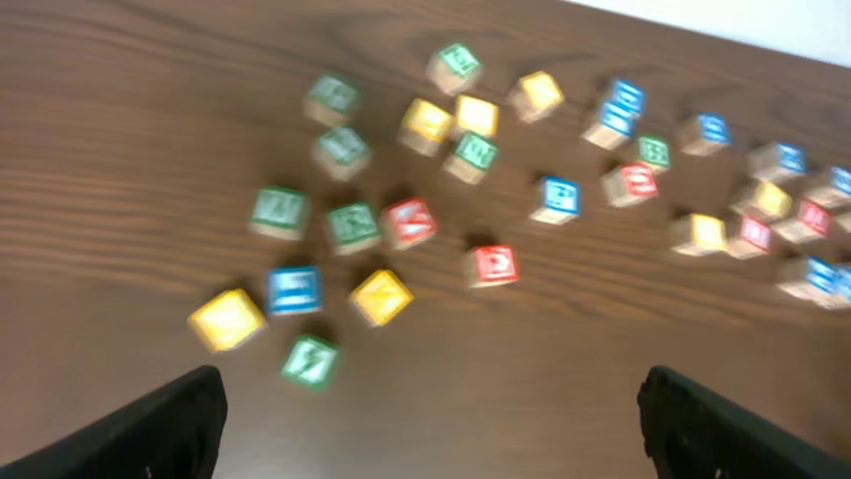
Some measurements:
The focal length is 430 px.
Prompt: Please say distance from gripper finger tip until the red-edged block at (408,218). Use centimeters. Roughly is fine.
Response: 25 cm

